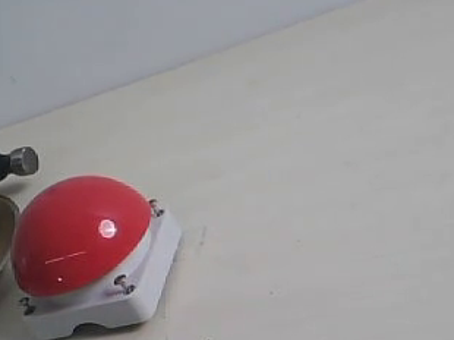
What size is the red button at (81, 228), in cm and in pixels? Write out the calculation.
Physical size ≈ 8.8 cm
Edge pixels: (13, 263), (144, 198)
Size in the image = √((144 - 13)² + (263 - 198)²) = 146 px
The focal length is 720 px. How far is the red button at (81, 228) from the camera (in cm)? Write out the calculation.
Depth = focal length · physical size / size in the image = 720 · 8.8 / 146 = 43.4 cm
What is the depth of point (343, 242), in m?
0.405
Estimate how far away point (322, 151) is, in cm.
48.4
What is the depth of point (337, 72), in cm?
56.1
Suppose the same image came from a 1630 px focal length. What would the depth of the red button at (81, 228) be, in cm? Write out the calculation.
Depth = focal length · physical size / size in the image = 1630 · 8.8 / 146 = 98.2 cm
